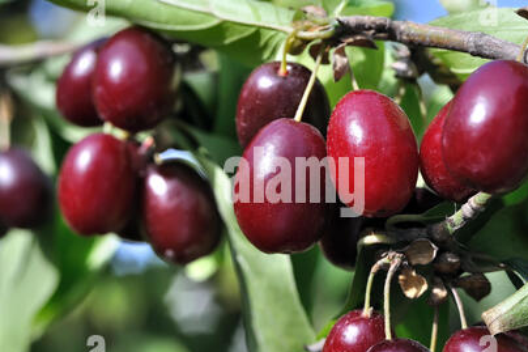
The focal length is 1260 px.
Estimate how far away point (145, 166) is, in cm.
26.5
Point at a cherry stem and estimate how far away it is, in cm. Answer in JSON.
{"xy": [387, 288], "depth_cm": 19.7}
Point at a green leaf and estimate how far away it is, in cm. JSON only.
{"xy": [262, 287], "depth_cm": 24.5}
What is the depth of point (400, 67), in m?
0.23
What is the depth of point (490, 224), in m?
0.22
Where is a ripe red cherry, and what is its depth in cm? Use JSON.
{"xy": [497, 127], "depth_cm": 17.3}
